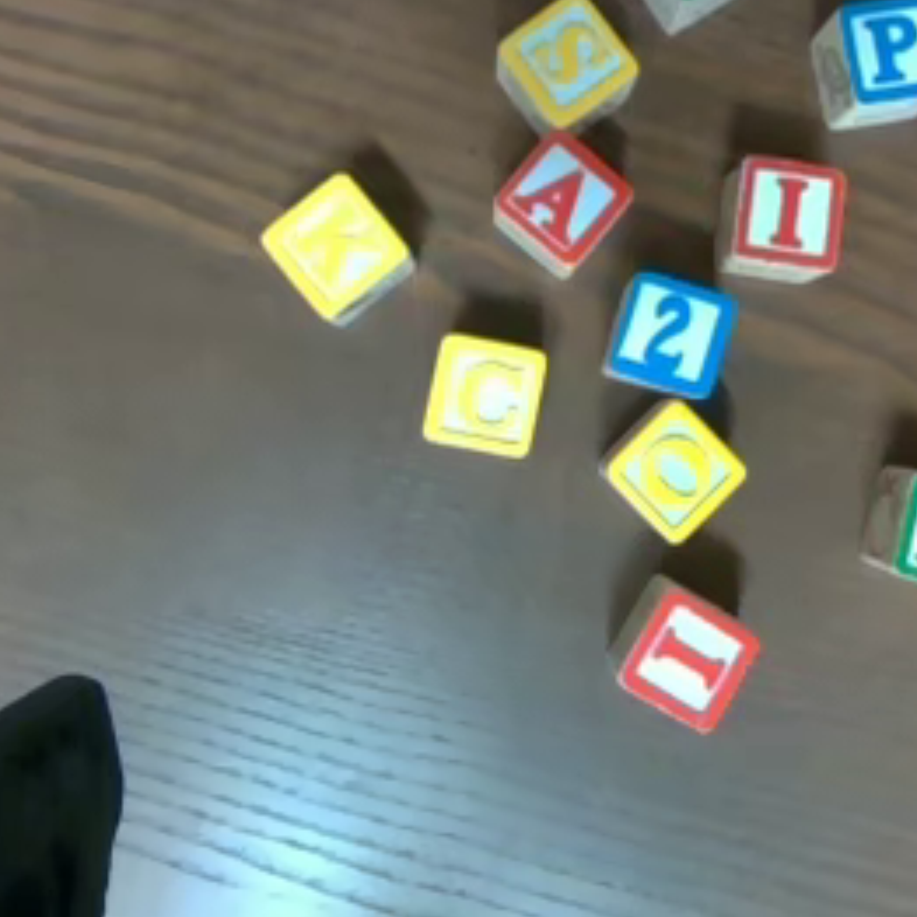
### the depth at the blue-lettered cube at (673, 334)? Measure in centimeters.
It's about 31.8 centimeters away.

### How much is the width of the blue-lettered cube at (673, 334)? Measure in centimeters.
Something like 3.1 centimeters.

